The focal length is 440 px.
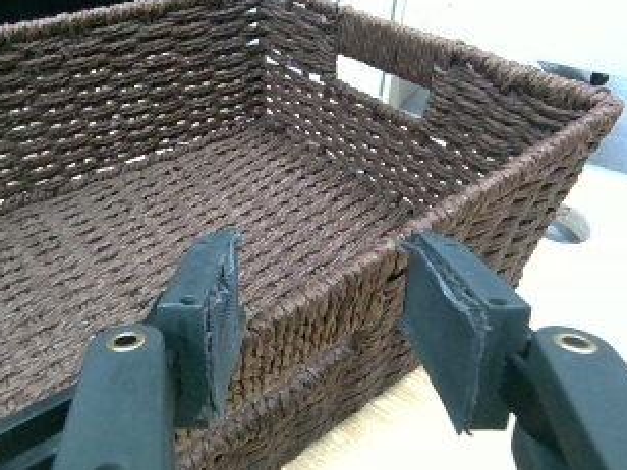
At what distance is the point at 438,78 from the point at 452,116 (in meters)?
0.03

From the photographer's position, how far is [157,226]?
11.89 inches

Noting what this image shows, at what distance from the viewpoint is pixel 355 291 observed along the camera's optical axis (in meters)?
0.13

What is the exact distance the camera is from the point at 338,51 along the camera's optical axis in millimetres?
323

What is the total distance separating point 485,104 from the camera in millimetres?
260

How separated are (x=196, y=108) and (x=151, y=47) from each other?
60 millimetres

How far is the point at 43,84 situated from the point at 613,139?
1.76 metres

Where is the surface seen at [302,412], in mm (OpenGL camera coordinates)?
(-5, -70, -174)

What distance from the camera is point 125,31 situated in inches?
12.10

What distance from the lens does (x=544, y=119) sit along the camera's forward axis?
0.24 meters

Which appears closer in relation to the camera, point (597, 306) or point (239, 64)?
point (597, 306)

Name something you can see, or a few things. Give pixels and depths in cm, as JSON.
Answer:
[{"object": "basket", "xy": [62, 198], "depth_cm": 31.9}]

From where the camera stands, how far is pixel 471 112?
0.27 m

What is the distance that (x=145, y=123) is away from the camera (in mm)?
345

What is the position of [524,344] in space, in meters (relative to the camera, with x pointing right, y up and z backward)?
(0.034, -0.018, -0.074)

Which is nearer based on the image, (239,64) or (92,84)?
(92,84)

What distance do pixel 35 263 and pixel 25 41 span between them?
144 millimetres

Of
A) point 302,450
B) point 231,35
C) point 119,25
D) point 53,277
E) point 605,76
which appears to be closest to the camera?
point 302,450
